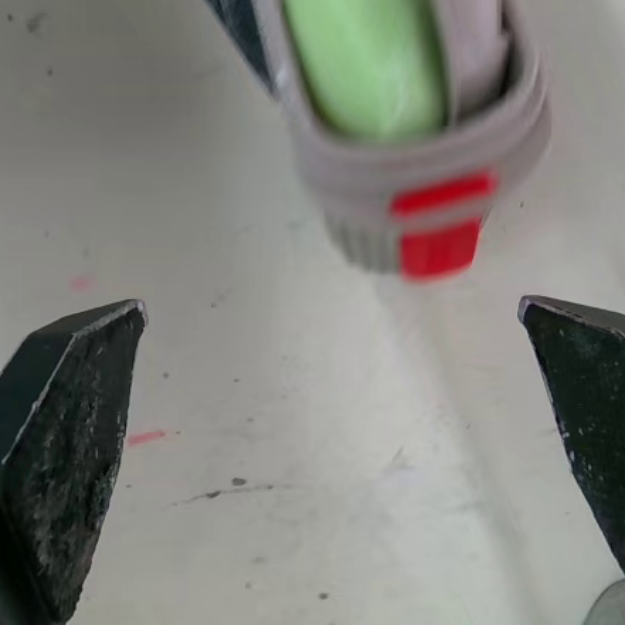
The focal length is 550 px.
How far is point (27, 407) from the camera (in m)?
0.06
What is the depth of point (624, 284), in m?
0.15
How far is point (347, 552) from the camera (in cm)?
15.0
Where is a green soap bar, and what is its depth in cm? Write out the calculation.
Location: (359, 16)
Edges: (298, 51), (435, 27)
Size in pixels = √((435 − 298)² + (51 − 27)²) = 139 px
True size ≈ 2.2 cm
Depth = focal length × true size ÷ size in pixels = 550 × 2.2 ÷ 139 = 8.7 cm
